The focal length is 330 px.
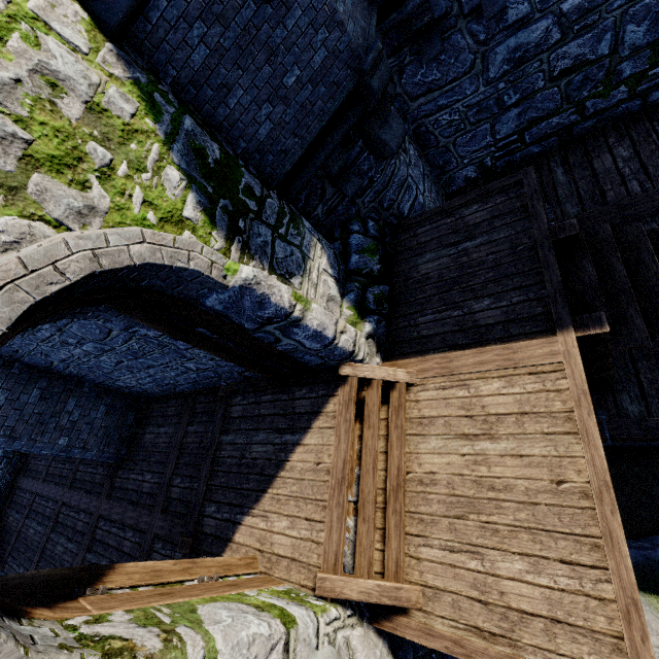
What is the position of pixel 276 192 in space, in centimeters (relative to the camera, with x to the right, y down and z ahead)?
(-75, -195, 466)

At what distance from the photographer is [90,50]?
280cm

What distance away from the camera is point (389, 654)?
12.0ft

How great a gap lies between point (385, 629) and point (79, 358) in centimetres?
729

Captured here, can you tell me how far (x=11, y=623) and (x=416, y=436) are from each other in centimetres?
390

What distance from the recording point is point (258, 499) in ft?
15.9

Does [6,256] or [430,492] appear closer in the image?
[6,256]

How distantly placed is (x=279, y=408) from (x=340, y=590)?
8.40 feet

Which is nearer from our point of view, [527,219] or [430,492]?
[430,492]

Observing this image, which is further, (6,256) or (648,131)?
(648,131)

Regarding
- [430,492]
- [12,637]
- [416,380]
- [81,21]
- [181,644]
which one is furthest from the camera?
[416,380]

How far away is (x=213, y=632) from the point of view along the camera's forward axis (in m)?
2.54

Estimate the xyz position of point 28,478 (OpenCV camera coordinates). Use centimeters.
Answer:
(-1230, 607, 1345)

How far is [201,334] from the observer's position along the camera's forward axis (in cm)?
430

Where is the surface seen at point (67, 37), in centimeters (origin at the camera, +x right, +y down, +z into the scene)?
(-212, -237, 267)

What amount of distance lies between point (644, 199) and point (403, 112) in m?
4.72

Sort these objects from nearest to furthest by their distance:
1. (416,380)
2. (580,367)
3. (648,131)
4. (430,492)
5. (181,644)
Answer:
(181,644) < (580,367) < (430,492) < (416,380) < (648,131)

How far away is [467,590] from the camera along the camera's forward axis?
3.35m

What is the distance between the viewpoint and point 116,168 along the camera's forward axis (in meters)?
2.78

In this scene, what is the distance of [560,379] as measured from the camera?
3633mm

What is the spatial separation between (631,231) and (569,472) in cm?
335

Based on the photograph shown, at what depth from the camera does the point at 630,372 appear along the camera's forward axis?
4.88 metres

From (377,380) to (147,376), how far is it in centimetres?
571
